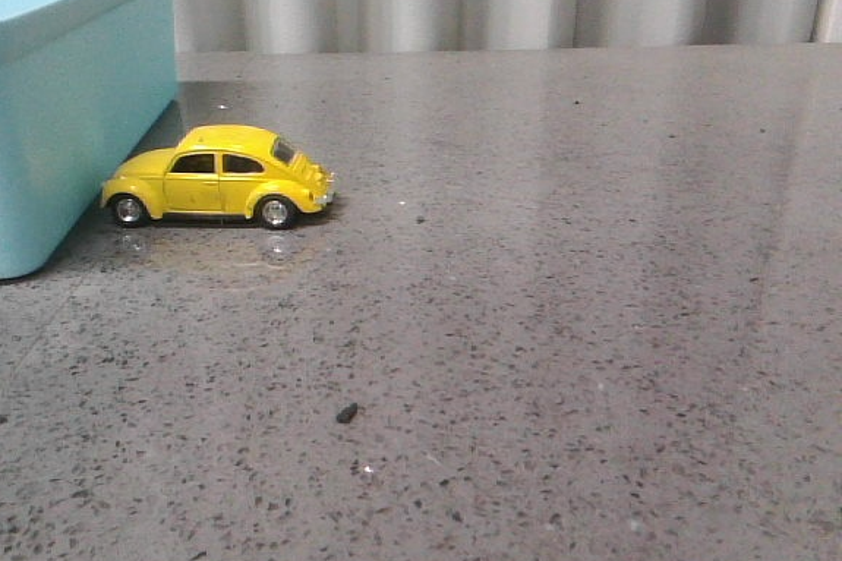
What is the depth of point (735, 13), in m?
0.755
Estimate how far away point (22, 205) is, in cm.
27.7
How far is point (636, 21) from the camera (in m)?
0.738
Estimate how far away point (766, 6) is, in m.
0.712
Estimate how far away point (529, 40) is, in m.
0.717
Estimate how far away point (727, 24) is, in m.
0.769
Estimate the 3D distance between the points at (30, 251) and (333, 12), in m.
0.535
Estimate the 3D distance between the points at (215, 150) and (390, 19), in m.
0.454
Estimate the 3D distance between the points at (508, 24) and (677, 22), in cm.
16.5
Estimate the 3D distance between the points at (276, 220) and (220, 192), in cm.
2.8
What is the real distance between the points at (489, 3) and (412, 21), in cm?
9.8
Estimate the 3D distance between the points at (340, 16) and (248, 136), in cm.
47.3
